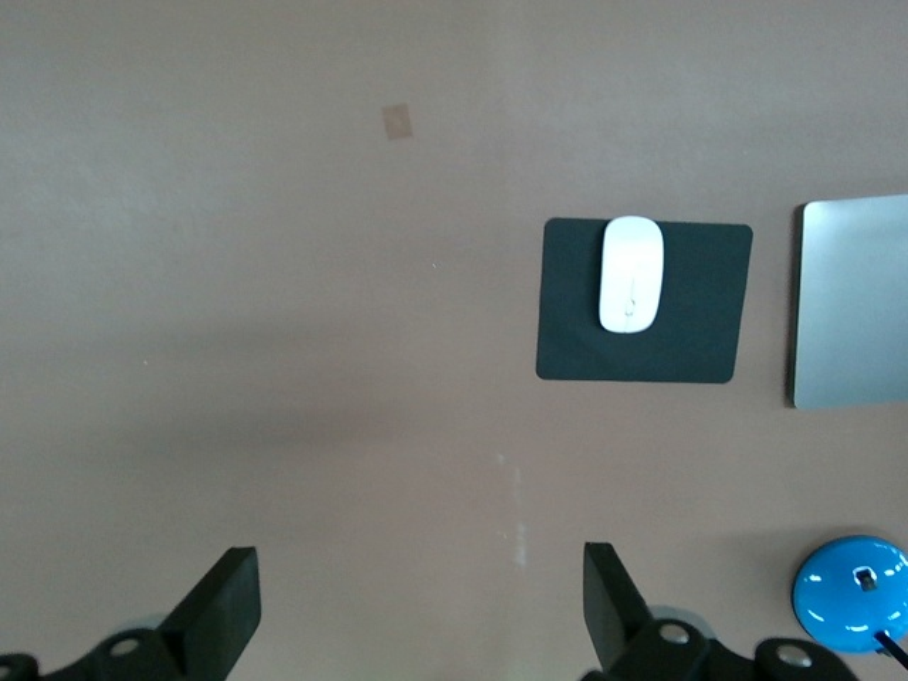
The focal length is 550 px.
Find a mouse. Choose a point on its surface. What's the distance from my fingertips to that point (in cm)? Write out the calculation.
Where the fingertips would meet: at (423, 554), depth ≈ 16.4 cm
Mouse: at (632, 241), depth ≈ 52.4 cm
Forward = object depth - fingertip depth = 52.4 - 16.4 = 36.0 cm
Right of the fingertips ≈ 17.6 cm
Down from the fingertips ≈ -16.2 cm
Straight-line distance = √(forward² + right² + down²) = √(36.0² + 17.6² + (-16.2)²) = 43.2 cm
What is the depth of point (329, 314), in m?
0.55
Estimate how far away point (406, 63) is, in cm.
49.8
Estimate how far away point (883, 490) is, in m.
0.60
